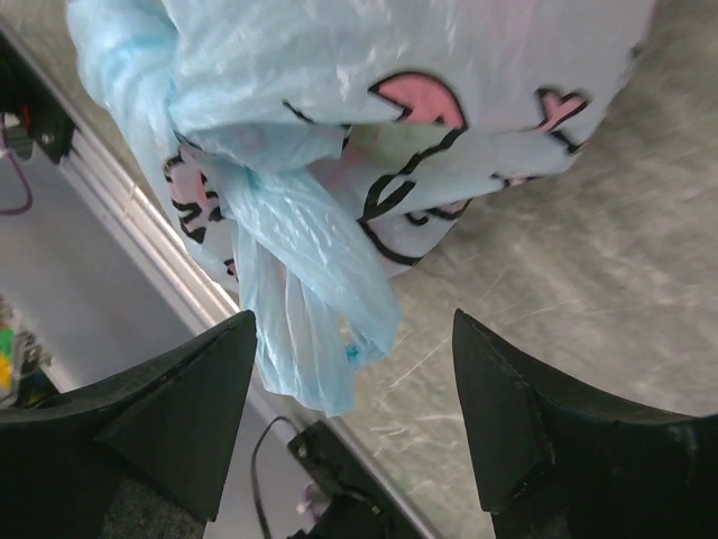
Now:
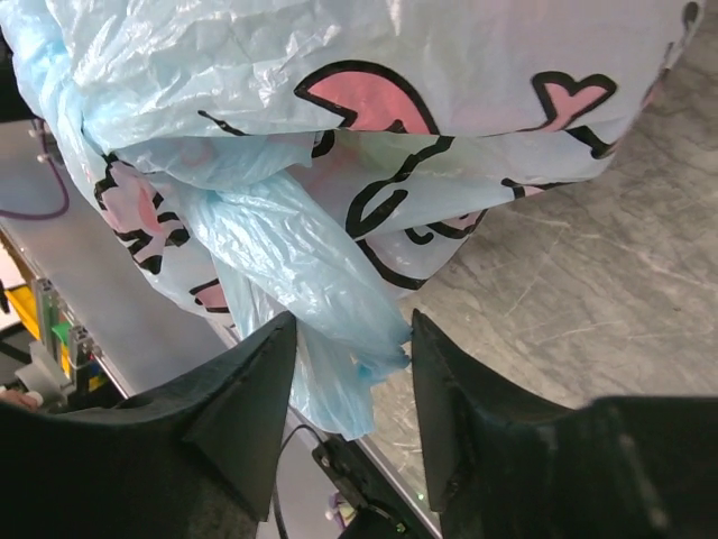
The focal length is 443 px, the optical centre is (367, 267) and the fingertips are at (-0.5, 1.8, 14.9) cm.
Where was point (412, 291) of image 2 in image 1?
[408, 268]
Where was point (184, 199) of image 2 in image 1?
[226, 182]
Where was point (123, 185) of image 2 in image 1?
[188, 163]
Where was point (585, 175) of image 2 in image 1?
[557, 170]
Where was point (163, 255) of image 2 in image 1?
[207, 228]
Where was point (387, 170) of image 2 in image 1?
[396, 165]
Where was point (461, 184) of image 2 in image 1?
[458, 177]
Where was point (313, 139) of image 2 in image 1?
[343, 136]
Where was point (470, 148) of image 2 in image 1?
[467, 148]
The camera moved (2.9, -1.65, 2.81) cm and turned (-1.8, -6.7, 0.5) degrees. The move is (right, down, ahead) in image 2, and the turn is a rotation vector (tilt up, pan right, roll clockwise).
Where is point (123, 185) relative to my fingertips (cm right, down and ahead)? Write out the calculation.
Match in image 1: (188, 163)
Lens distortion: small
Corrected for the turn = (188, 163) rotated by (1.8, 6.7, -0.5) degrees = (244, 154)
Parallax in x = 244 - 123 = 121 px
Pixels from centre = 244 - 367 = -123 px
Depth = (focal length × move right - pixels from centre × move ahead) / parallax = (443 × 2.9 - (-123) × 2.81) / 121 = (1284.7 - (-345.63)) / 121 = 1630.33 / 121 = 13.5 cm
Right of the camera = (x - centre x) × depth / focal length = (123 - 367) × 13.5 / 443 = -7.4 cm
Down from the camera = (y - centre y) × depth / focal length = (185 - 267) × 13.5 / 443 = -2.5 cm
From the fingertips = (right, down, depth) - fingertips = (-7.4, -2.5, 13.5) - (-0.5, 1.8, 14.9) = (-6.9, -4.3, -1.4) cm
Would the fingertips close on that exact spot? no
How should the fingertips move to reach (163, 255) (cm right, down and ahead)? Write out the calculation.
Match in image 1: (207, 228)
Lens distortion: small
Corrected for the turn = (207, 228) rotated by (1.8, 6.7, -0.5) degrees = (263, 217)
Parallax in x = 263 - 163 = 100 px
Pixels from centre = 263 - 367 = -104 px
Depth = (focal length × move right - pixels from centre × move ahead) / parallax = (443 × 2.9 - (-104) × 2.81) / 100 = (1284.7 - (-292.24)) / 100 = 1576.94 / 100 = 15.8 cm
Right of the camera = (x - centre x) × depth / focal length = (163 - 367) × 15.8 / 443 = -7.3 cm
Down from the camera = (y - centre y) × depth / focal length = (255 - 267) × 15.8 / 443 = -0.4 cm
From the fingertips = (right, down, depth) - fingertips = (-7.3, -0.4, 15.8) - (-0.5, 1.8, 14.9) = (-6.8, -2.2, 0.9) cm
Would the fingertips close on that exact spot? no
